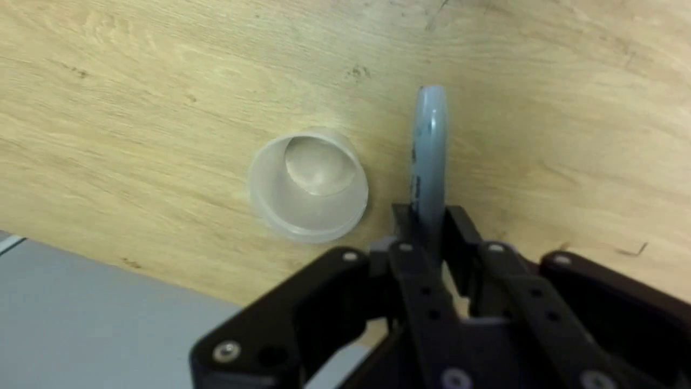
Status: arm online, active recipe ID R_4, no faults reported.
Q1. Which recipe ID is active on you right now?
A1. R_4

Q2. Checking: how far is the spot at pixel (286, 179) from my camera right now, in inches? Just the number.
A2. 17.7

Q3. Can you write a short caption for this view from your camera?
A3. A black robotic gripper holds a marker beside a translucent cup on a wood-grain surface.

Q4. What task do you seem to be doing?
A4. Possibly putting a marker in a cup

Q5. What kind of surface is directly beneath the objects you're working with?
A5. A light wood-grain surface

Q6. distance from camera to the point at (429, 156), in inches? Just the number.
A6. 6.1

